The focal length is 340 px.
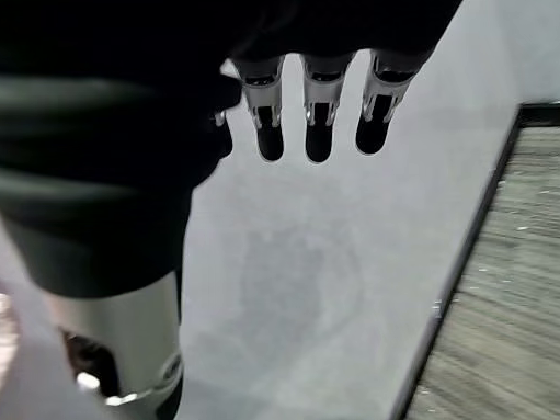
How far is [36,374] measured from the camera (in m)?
0.24

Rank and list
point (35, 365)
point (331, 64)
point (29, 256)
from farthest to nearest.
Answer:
point (35, 365) > point (331, 64) > point (29, 256)

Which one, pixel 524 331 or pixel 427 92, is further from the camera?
pixel 524 331

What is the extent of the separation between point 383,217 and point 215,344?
28.6 cm

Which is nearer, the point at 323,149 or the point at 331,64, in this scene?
the point at 331,64

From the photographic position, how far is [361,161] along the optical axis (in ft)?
1.43

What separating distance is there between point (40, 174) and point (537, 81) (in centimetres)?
84.0

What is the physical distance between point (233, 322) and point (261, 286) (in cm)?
4.6

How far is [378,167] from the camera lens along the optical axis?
1.513ft

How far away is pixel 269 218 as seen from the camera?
0.36 meters

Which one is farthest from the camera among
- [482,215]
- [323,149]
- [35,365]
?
[482,215]

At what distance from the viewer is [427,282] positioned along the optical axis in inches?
23.62

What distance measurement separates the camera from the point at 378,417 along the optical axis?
1.886 feet

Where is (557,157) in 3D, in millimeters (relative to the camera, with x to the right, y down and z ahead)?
(564, -106, 704)

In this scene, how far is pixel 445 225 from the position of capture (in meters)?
0.60

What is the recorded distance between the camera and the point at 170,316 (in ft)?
0.26

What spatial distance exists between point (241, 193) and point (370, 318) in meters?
0.31

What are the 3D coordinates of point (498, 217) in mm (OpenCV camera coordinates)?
(461, 17, 726)

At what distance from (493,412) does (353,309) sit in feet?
1.20

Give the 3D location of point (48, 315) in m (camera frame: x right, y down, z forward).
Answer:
(-0.164, 0.075, 0.246)

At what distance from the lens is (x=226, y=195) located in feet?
1.06

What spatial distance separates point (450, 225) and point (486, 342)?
0.790 ft

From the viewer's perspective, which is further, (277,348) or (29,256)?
(277,348)
